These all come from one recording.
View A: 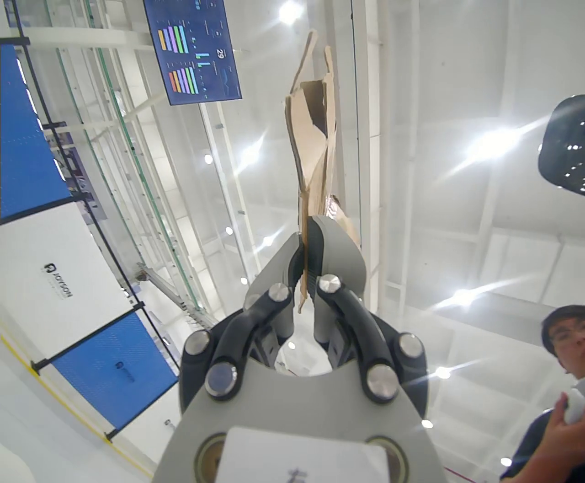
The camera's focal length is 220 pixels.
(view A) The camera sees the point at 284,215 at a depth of 4.80 m.
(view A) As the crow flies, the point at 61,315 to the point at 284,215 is 3.75 m.
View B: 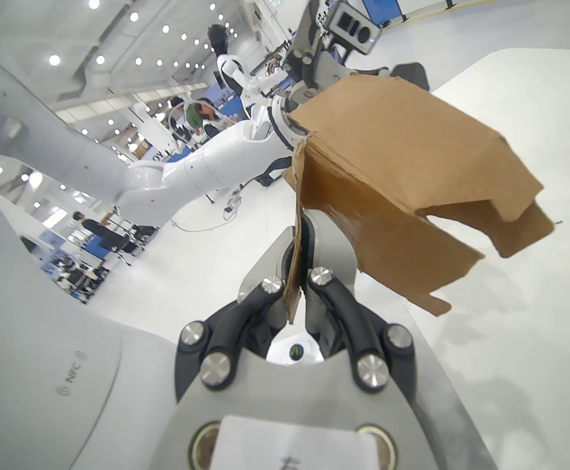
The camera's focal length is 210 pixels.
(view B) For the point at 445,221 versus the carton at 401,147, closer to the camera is the carton at 401,147.
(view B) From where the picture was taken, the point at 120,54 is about 4.36 m away.
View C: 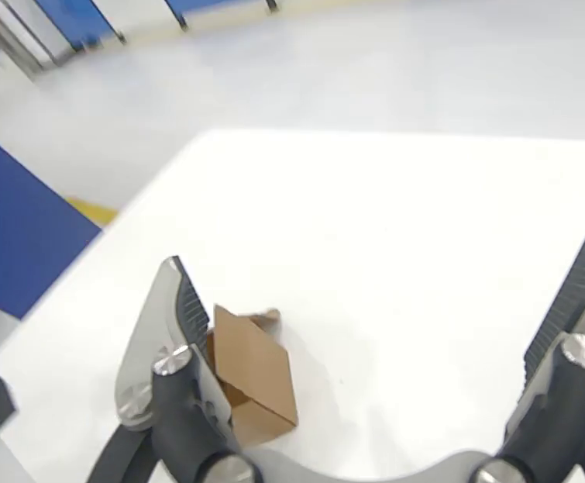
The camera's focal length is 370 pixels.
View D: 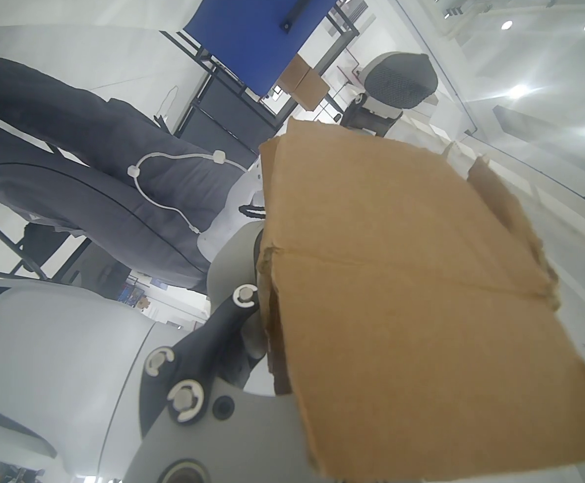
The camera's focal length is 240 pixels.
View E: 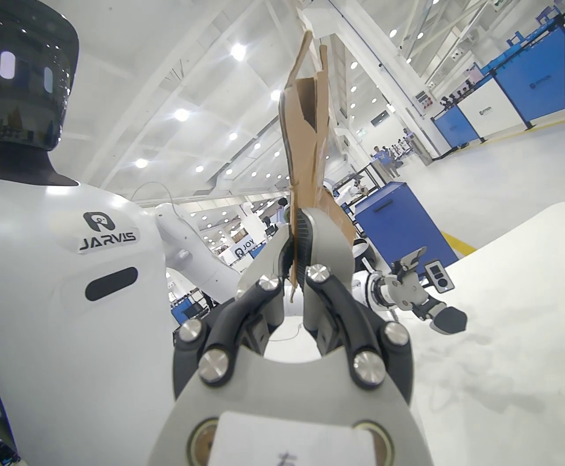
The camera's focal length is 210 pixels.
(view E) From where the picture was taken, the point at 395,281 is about 0.41 m away.
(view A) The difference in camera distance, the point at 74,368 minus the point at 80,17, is -1.02 m.
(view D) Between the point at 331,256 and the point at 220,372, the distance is 0.05 m.
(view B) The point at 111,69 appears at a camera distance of 4.48 m.
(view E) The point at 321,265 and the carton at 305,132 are 0.07 m apart.
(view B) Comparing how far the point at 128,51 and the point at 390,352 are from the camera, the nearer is the point at 390,352.
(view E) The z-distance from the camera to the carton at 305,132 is 0.12 m.
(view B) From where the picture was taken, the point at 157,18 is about 4.31 m away.
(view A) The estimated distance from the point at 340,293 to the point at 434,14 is 3.78 m.
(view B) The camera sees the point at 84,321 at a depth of 0.20 m.
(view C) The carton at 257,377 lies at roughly 0.32 m from the camera.
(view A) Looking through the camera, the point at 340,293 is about 0.08 m away.
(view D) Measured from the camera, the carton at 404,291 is 0.07 m away.
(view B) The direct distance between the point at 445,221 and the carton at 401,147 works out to 0.28 m.
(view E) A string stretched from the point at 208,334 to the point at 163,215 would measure 0.47 m.
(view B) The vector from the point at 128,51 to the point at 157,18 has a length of 0.97 m.
